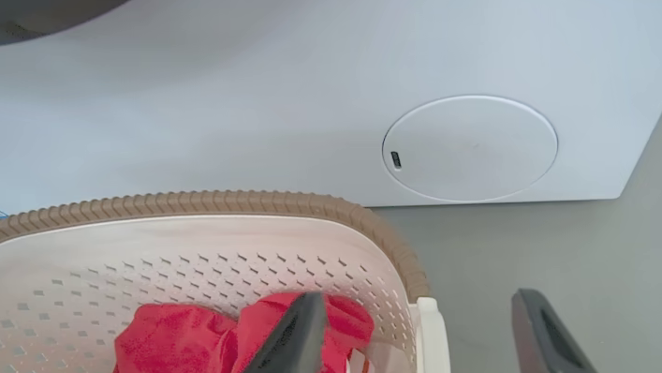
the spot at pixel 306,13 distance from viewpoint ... 19 cm.
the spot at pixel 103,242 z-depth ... 26 cm.
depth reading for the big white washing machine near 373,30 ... 19 cm.
